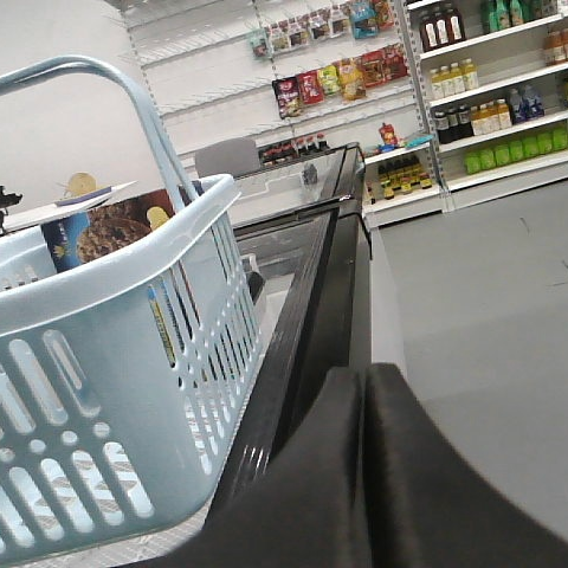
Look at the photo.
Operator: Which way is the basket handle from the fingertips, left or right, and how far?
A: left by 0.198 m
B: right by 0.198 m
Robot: A
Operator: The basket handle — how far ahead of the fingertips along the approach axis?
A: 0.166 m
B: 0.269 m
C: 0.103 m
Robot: B
